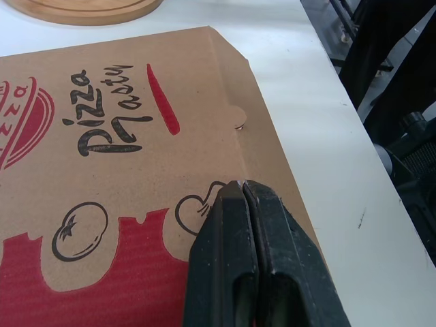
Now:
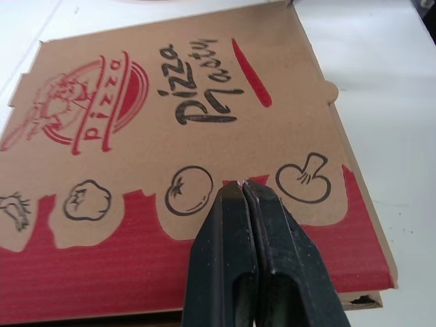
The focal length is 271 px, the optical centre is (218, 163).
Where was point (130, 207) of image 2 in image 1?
[10, 255]
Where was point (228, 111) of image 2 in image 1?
[134, 140]
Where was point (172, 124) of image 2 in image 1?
[72, 156]
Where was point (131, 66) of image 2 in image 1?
[37, 93]
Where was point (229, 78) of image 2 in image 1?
[139, 104]
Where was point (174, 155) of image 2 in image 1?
[70, 191]
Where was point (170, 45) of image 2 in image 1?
[83, 71]
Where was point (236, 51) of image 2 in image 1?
[150, 77]
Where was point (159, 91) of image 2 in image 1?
[63, 120]
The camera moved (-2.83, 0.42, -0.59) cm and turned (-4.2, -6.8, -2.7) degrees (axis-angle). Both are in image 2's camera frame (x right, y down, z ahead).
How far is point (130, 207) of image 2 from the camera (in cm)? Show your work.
Match in image 1: (10, 255)
Lens distortion: small
Without the rotation = (10, 255) rotated by (4.2, 6.8, 2.7) degrees = (57, 219)
Shift in x = 57 - 130 = -73 px
Pixels from centre = 57 - 218 = -161 px
Depth = (focal length × move right - pixels from centre × move ahead) / shift = (271 × (-2.83) - (-161) × (-0.59)) / (-73) = (-766.93 - 94.99) / (-73) = -861.92 / (-73) = 11.8 cm
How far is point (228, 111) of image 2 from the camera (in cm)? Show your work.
Match in image 1: (134, 140)
Lens distortion: small
Without the rotation = (134, 140) rotated by (4.2, 6.8, 2.7) degrees = (169, 118)
Shift in x = 169 - 228 = -59 px
Pixels from centre = 169 - 218 = -49 px
Depth = (focal length × move right - pixels from centre × move ahead) / shift = (271 × (-2.83) - (-49) × (-0.59)) / (-59) = (-766.93 - 28.91) / (-59) = -795.84 / (-59) = 13.5 cm
